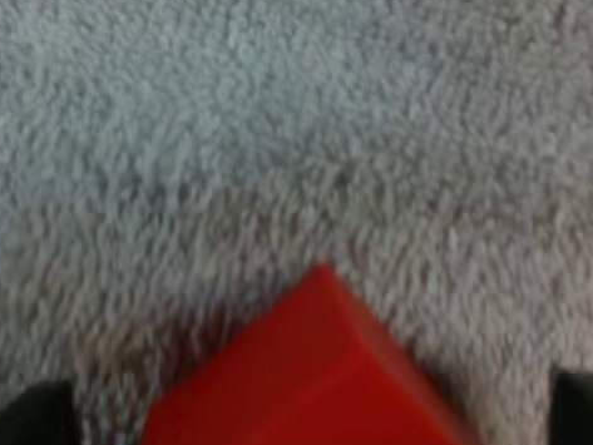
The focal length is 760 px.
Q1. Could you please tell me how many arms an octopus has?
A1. An octopus has eight arms.

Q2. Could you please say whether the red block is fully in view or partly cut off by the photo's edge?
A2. Partly cut off

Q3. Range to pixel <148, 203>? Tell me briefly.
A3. I'd say 4.7 inches.

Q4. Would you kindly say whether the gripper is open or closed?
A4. Open

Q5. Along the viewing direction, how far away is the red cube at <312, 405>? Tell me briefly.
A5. It's about 3.6 inches away.

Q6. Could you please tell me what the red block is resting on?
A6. A greyish carpet-like surface

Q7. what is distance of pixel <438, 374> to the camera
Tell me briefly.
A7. Close to 5.1 inches.

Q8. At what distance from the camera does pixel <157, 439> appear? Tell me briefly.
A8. Looks like 4.3 inches.

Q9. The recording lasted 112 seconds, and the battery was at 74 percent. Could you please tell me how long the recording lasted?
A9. The recording lasted 112 seconds.

